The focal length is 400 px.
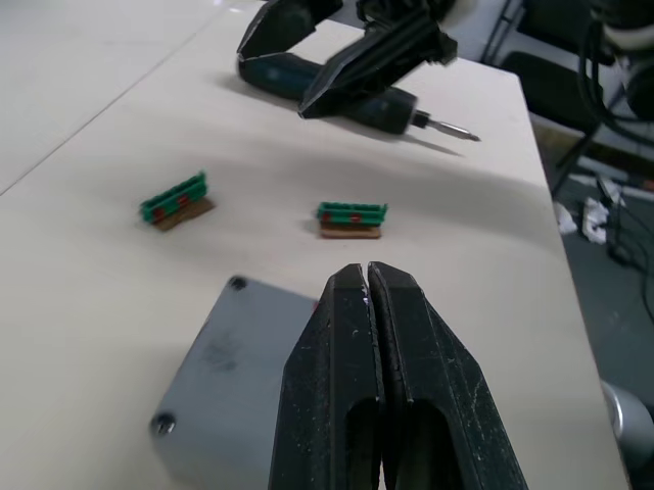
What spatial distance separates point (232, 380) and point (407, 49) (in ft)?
0.520

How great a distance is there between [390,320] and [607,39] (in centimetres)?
27.9

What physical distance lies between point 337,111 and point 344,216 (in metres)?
0.061

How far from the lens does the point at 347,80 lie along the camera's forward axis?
193mm

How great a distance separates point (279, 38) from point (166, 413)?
20.4 centimetres

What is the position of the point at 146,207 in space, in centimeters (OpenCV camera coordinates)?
(-10.2, -2.0, 22.5)

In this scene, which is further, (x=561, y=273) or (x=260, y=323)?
(x=561, y=273)

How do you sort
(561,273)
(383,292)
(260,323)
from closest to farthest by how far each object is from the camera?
(383,292), (260,323), (561,273)

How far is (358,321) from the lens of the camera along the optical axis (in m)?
0.070

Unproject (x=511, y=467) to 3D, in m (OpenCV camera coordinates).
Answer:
(0.024, 0.029, 0.053)

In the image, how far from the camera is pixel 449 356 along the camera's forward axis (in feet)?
0.212

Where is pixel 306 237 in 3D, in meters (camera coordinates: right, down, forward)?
(-0.014, -0.004, 0.248)

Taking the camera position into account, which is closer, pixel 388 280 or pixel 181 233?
pixel 388 280

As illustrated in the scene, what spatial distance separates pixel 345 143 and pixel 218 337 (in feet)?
0.712

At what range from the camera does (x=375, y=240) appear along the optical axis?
25.5 cm

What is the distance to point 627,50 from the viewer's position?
0.245 meters

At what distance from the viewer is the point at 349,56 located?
0.614 ft

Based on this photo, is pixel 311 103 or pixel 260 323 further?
pixel 311 103

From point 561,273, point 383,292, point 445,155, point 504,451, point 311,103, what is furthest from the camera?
point 445,155

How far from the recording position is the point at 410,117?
0.338m

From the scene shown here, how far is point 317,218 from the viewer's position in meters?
0.257

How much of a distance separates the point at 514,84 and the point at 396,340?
1.595 feet

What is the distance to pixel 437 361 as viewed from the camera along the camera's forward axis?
2.42 inches
